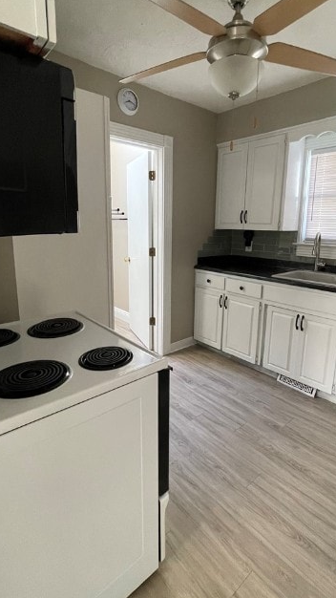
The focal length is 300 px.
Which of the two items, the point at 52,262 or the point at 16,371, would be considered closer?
the point at 16,371

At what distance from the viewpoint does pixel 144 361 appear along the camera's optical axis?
40.3 inches

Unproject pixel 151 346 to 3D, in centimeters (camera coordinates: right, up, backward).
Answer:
(-19, -53, -344)

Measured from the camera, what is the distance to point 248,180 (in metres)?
3.03

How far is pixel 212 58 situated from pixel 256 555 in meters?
2.28

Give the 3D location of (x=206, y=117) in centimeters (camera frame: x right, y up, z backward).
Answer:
(42, 199, -318)

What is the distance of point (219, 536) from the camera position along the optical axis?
57.2 inches

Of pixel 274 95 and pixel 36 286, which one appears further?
pixel 274 95

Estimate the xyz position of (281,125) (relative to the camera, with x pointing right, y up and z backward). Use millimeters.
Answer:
(1075, 1651, -2770)

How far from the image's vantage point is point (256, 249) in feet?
11.0

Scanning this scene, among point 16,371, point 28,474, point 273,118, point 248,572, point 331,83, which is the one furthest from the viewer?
point 273,118

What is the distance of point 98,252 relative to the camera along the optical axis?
170 centimetres

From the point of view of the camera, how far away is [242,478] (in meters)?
1.76

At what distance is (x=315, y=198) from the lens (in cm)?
283

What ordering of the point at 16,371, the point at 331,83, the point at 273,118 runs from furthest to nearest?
the point at 273,118, the point at 331,83, the point at 16,371

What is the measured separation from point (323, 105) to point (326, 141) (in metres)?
0.30

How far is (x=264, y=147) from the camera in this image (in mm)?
2837

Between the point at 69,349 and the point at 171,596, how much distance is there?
1042 mm

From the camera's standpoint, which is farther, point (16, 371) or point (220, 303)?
point (220, 303)

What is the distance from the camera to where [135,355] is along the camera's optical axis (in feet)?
3.47

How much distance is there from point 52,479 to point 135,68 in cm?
272

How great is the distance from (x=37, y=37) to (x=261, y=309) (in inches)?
99.2

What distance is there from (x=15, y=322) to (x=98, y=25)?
1842mm
